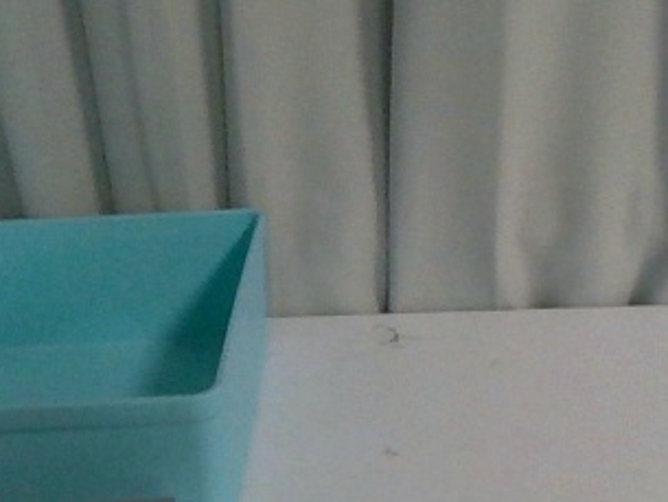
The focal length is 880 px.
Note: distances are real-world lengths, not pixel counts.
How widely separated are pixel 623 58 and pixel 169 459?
401 mm

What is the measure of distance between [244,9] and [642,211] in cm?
32.7

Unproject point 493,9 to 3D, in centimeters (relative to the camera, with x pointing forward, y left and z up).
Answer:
(56.5, -10.2, 15.2)

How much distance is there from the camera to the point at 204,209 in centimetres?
65.1

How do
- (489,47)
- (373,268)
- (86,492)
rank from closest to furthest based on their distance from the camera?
1. (86,492)
2. (489,47)
3. (373,268)

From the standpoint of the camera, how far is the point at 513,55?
0.579 meters

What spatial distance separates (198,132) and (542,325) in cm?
29.3

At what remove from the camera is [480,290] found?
68.1cm

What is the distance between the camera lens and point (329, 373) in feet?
2.030

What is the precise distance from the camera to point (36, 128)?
62.1cm

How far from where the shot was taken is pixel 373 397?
587 mm

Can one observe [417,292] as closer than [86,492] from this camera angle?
No

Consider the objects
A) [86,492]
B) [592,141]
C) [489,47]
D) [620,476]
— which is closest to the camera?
[86,492]

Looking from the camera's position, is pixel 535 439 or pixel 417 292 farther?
pixel 417 292

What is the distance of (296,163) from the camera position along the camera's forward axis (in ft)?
2.094

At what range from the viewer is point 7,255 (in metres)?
0.643

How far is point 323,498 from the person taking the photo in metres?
0.498

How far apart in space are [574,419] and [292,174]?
0.264m

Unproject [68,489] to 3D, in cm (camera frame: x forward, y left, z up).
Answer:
(44.3, 13.5, -12.2)

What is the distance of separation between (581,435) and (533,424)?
0.104 feet

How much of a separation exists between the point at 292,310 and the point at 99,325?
146 mm

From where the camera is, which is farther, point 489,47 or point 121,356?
point 121,356

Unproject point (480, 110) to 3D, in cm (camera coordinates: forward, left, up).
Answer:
(60.0, -10.0, 9.4)
